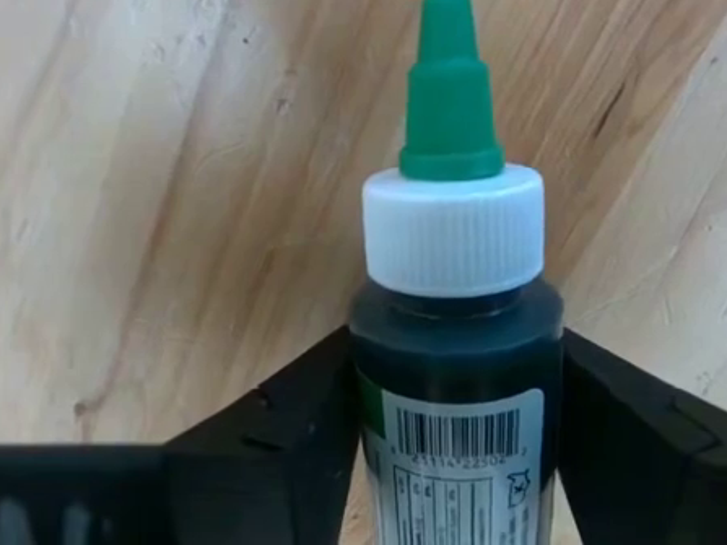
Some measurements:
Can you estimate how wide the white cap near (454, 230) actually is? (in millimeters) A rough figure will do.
15 mm.
